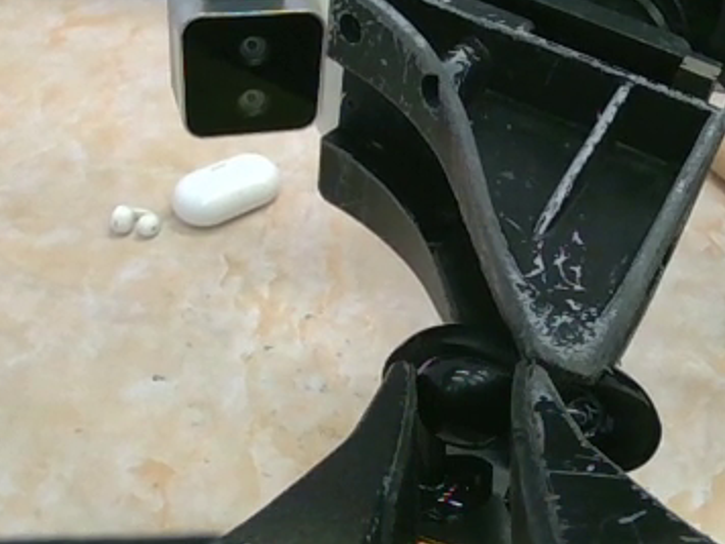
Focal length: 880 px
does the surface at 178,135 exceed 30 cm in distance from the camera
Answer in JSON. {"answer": true}
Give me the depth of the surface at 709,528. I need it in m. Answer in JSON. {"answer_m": 0.078}
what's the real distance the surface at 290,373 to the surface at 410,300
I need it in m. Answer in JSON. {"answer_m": 0.081}
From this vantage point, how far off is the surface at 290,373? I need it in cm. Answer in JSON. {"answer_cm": 45.4}
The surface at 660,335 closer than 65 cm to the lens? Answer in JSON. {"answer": true}
